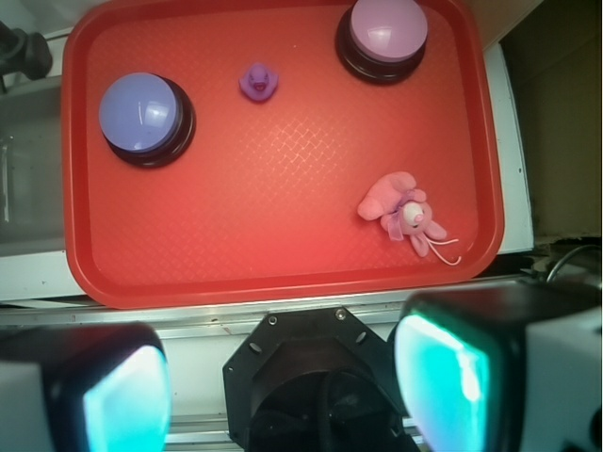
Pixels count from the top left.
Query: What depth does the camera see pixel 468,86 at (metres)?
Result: 0.295 metres
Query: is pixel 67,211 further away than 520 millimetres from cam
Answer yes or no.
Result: no
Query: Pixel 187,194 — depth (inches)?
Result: 11.4 inches
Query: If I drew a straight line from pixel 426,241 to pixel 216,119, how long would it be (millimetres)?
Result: 229 millimetres
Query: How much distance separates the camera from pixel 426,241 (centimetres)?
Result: 28.8 centimetres
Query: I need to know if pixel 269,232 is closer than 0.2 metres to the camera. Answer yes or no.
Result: no
